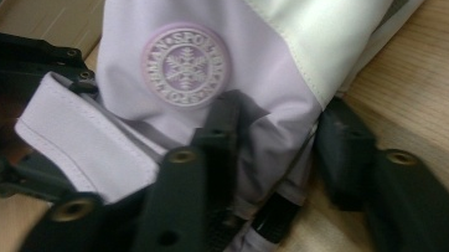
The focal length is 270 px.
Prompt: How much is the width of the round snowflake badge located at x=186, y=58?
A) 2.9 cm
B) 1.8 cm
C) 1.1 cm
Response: A) 2.9 cm

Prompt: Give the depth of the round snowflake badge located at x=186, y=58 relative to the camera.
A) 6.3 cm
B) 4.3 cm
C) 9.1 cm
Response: C) 9.1 cm

